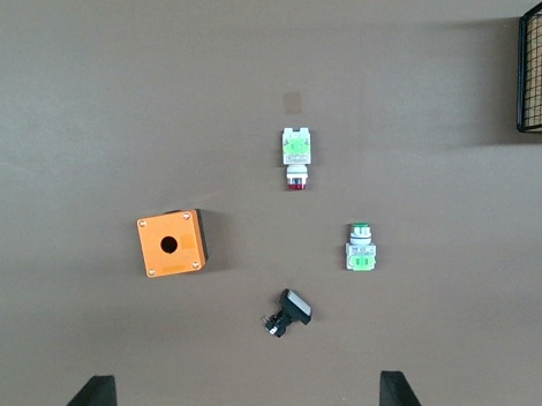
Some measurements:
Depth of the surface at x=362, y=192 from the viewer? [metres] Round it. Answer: ~0.63 m.
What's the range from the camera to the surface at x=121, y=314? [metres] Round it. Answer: ~0.65 m.
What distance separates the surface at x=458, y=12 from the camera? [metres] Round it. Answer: ~0.61 m.
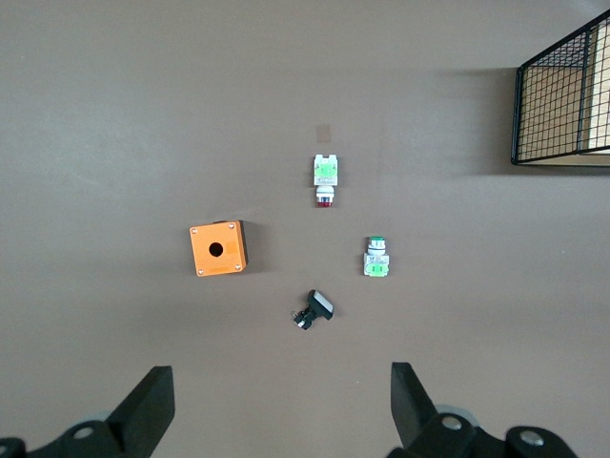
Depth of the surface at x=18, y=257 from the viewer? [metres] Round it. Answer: ~0.63 m.
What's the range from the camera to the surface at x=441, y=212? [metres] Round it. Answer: ~0.62 m.
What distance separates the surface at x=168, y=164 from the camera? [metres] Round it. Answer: ~0.61 m.
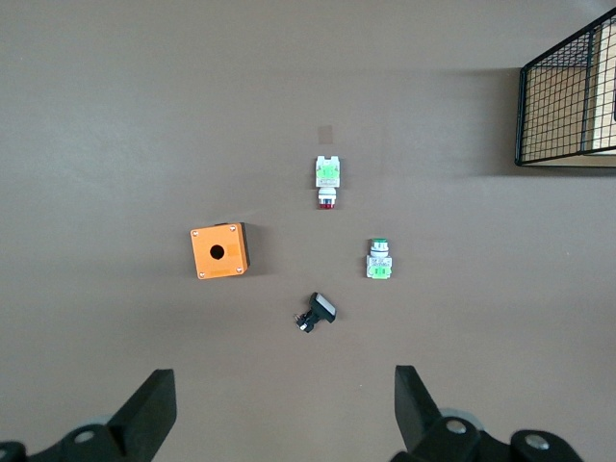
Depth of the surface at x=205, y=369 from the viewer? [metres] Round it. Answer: ~0.65 m.
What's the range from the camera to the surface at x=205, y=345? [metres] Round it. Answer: ~0.64 m.
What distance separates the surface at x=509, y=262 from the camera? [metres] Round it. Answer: ~0.63 m.
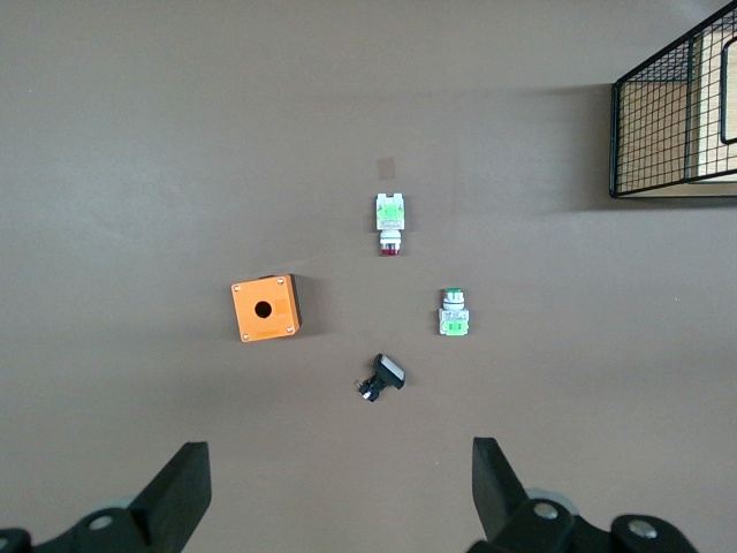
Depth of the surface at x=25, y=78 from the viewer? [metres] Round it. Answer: ~0.61 m.
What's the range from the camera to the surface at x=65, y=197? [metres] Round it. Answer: ~0.62 m.
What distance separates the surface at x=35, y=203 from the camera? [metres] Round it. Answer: ~0.62 m.
